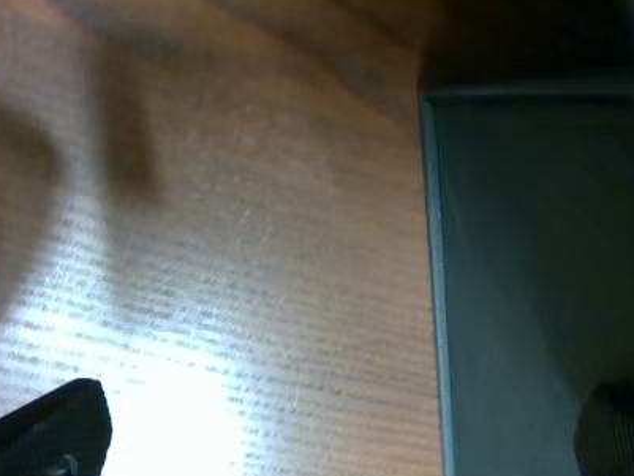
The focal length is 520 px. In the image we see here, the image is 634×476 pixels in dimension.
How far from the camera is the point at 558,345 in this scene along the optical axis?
10.2 centimetres

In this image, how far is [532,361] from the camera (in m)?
0.113

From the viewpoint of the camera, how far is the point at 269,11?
129mm

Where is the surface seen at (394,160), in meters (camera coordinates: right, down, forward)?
(0.022, -0.022, 0.146)

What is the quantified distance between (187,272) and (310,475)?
0.264 feet

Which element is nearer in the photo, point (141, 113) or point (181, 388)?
point (141, 113)

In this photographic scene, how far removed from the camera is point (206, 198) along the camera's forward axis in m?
0.139

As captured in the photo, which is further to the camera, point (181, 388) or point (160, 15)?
point (181, 388)

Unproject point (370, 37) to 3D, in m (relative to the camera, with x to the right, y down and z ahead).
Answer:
(0.014, -0.054, 0.136)

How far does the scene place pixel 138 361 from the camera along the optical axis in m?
0.147

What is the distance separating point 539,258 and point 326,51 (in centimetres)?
7.5

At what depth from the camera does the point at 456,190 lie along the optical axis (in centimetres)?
13.7

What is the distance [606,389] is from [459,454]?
0.312 ft

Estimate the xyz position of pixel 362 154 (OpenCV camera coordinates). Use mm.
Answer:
(13, -24, 144)

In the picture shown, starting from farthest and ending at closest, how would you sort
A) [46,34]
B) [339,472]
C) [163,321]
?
[339,472] > [163,321] > [46,34]

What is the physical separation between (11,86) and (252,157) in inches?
2.31

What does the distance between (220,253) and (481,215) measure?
70mm

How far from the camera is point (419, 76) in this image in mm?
141

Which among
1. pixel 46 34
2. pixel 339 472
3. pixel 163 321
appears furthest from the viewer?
pixel 339 472

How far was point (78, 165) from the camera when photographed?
130 mm

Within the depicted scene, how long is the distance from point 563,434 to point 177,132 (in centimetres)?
11.4

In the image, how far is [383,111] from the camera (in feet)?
0.465

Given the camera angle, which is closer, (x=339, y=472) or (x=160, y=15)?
(x=160, y=15)
